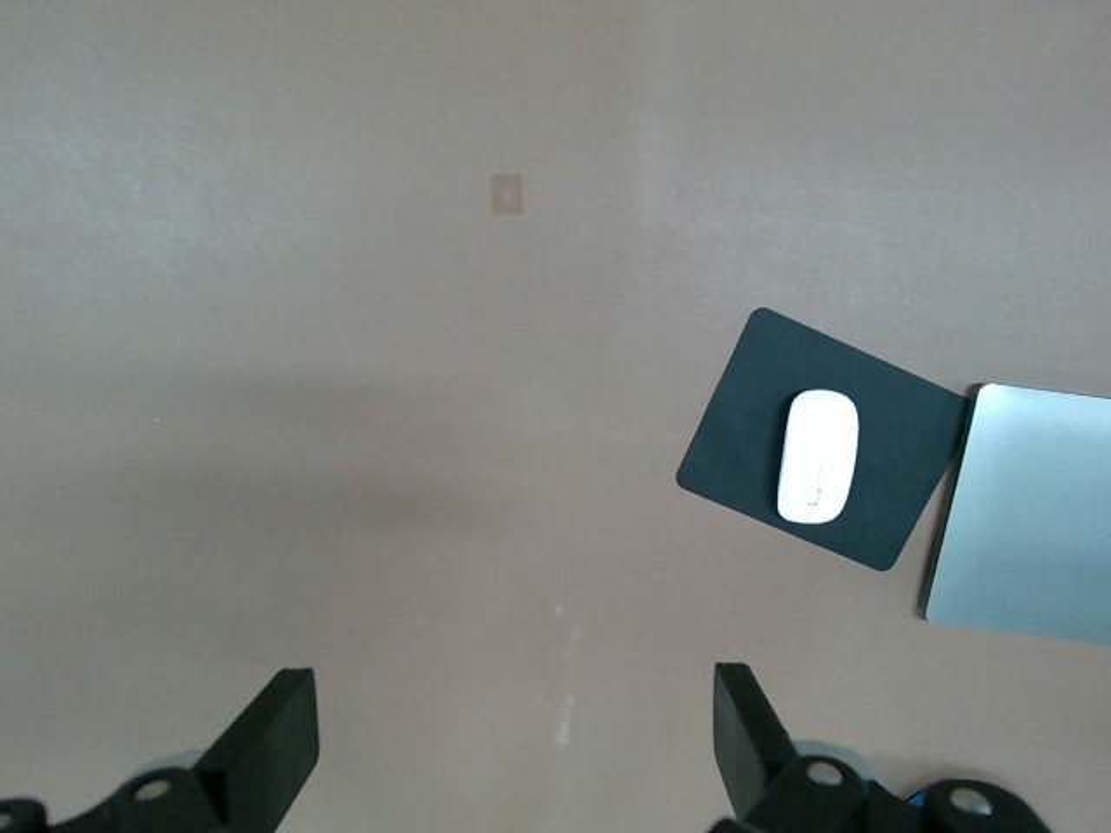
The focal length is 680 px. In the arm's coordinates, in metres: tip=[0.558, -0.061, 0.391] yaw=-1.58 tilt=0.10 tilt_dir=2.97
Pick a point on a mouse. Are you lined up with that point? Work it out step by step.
Mouse: pixel (823, 420)
Going straight down, the gripper lands at: (556, 407)
Gap right in the image ≈ 0.214 m
Gap up in the image ≈ -0.010 m
Image right, in the arm's axes = (cos(yaw), sin(yaw)) = (cos(-1.58), sin(-1.58)) = (-0.009, -1.000)
Image up, in the arm's axes = (-sin(yaw), cos(yaw)) = (1.000, -0.009)
Move = gap right × image right + gap up × image up = 0.214 × (-0.009, -1.000) + (-0.010) × (1.000, -0.009) = (-0.012, -0.214) m
Target = tip + move = (0.558, -0.061) + (-0.012, -0.214) = (0.546, -0.275) m
Distance to move = √((-0.012)² + (-0.214)²) = 0.214 m
Lined up (within 0.02 m)? 0.214 ≥ 0.02, so no
